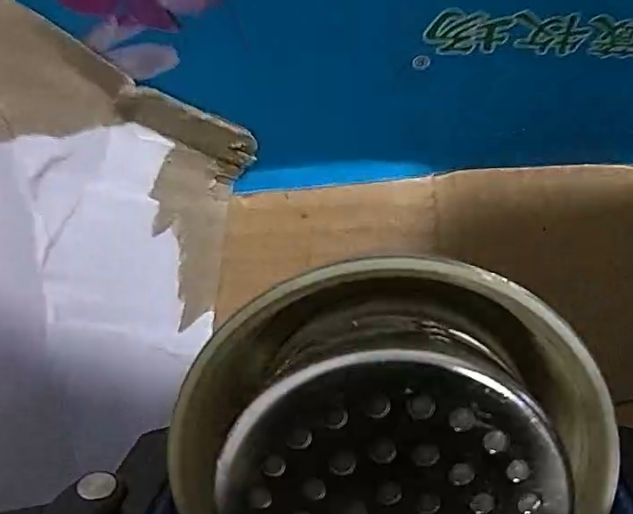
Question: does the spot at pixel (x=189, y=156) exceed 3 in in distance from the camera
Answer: yes

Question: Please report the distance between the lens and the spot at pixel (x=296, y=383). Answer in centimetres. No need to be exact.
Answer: 7 cm

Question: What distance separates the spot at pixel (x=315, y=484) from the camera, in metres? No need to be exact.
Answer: 0.08 m

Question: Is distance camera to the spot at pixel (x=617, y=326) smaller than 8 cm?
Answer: no

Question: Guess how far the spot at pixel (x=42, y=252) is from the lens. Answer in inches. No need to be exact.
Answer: 6 in

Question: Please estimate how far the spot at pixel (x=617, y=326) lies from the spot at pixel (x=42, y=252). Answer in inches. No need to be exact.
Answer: 7 in

